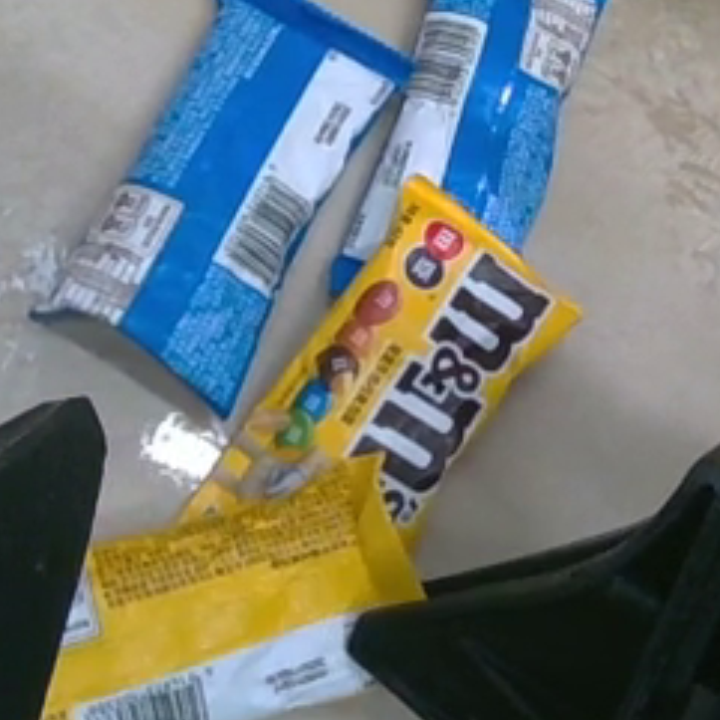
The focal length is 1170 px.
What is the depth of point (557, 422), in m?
0.373
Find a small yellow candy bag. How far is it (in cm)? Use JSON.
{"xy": [207, 628], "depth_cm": 28.9}
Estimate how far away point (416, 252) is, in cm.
33.8
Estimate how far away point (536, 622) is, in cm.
26.8
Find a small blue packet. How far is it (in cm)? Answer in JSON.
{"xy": [192, 243], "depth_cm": 31.2}
